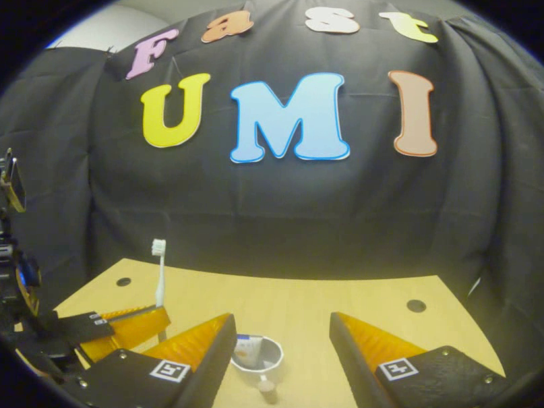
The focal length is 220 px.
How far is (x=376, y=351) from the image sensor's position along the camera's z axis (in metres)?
0.07

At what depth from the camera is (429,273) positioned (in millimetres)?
521

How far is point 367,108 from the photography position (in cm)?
52.3

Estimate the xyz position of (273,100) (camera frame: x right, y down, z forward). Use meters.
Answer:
(-0.001, -0.363, 0.603)

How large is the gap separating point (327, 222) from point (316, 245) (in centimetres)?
8.5

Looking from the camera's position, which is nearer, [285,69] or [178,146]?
[285,69]

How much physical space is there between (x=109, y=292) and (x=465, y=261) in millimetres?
1095

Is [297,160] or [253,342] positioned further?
[297,160]

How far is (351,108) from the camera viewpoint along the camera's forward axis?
1.763 feet

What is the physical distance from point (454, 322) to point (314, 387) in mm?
344

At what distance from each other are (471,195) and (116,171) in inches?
52.78

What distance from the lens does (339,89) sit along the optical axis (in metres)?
0.54

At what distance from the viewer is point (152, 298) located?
0.44m

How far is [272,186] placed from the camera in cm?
63.2

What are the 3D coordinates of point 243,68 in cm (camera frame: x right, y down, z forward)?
(-11.0, -54.4, 61.8)

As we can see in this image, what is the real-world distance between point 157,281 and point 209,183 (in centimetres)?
38.2

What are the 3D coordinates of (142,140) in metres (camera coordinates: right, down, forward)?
(-0.529, -0.306, 0.741)

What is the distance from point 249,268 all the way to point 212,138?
501mm

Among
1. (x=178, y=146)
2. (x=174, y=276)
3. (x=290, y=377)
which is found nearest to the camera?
(x=290, y=377)

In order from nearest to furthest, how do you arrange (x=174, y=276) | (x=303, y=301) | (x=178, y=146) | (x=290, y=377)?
(x=290, y=377) < (x=303, y=301) < (x=174, y=276) < (x=178, y=146)

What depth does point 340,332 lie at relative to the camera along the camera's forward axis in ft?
0.35

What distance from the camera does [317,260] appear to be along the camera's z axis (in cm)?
62.1
